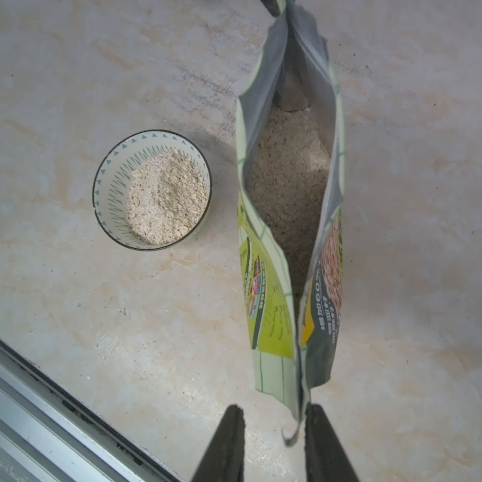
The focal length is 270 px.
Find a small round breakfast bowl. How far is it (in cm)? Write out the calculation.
Pixel: (140, 146)
Opposite edges: (152, 130), (152, 250)
Size in the image = 250 − 130 = 120 px
True size ≈ 11.4 cm
Distance from the camera = focal length × true size / size in the image = 270 × 11.4 / 120 = 25.6 cm
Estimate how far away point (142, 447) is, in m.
0.275
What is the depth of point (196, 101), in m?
0.339
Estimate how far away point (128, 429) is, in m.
0.279
